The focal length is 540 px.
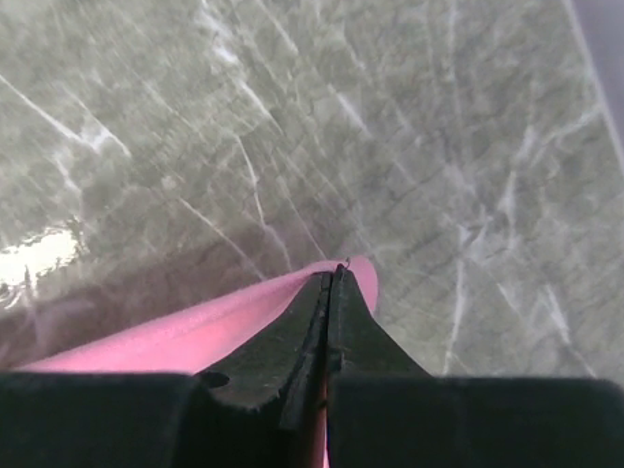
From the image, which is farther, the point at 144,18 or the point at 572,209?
the point at 572,209

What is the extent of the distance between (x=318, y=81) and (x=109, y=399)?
19.6 centimetres

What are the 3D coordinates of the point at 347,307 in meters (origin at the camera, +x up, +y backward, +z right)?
(-0.015, -0.112, 0.008)

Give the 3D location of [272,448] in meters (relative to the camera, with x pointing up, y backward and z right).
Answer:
(-0.020, -0.050, -0.004)

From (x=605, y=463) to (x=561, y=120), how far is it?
0.24 meters

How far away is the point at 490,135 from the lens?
0.23 metres

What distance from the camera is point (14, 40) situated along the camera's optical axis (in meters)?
0.20

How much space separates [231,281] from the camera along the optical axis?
22.1 cm

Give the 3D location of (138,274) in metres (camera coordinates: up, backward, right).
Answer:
(-0.016, -0.215, -0.067)

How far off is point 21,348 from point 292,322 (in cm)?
15.3

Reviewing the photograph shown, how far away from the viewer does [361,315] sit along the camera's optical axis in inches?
4.24

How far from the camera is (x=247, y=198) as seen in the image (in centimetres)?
21.8

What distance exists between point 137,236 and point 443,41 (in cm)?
14.8

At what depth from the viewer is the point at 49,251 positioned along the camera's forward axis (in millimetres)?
209

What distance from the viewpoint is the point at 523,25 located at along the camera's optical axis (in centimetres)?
22.7

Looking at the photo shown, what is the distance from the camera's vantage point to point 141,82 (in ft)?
0.68

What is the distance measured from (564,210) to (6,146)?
0.23 meters

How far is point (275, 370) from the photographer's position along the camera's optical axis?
0.08m

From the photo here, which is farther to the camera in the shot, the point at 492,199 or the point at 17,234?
the point at 492,199
